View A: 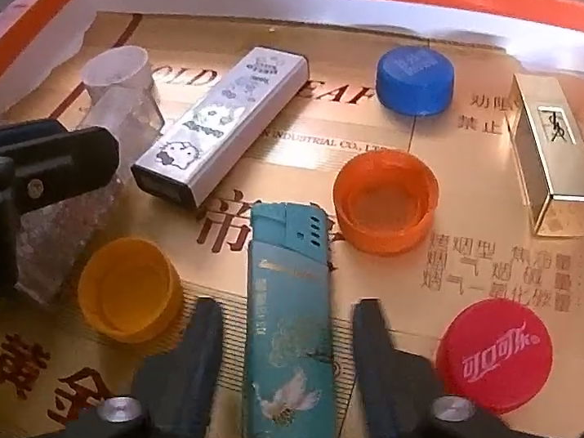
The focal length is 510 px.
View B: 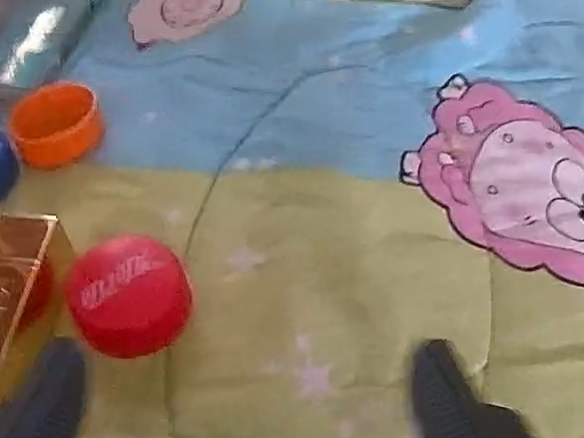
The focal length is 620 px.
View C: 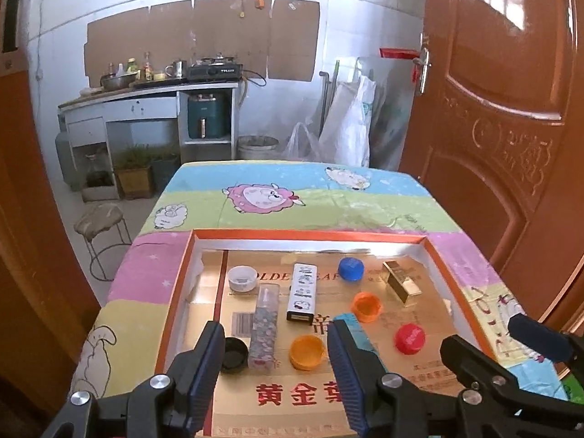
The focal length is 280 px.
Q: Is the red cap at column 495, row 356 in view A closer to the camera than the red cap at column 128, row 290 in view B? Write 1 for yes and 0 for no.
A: 1
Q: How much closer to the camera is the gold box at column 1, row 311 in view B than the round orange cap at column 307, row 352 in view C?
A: 9 cm
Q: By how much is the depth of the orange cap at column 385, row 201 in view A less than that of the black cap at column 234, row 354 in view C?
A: 6 cm
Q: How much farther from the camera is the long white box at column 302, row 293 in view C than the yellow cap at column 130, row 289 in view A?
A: 13 cm
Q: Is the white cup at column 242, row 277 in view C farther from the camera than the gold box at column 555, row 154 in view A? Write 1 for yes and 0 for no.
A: 1
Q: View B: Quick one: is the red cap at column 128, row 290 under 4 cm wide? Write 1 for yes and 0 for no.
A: 1
